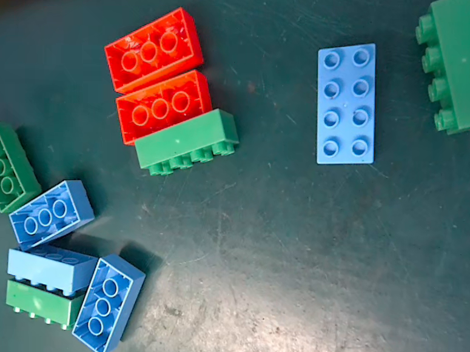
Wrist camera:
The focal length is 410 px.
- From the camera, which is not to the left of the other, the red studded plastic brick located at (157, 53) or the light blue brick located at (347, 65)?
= the light blue brick
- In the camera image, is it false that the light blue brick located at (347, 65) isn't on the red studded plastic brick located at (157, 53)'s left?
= no
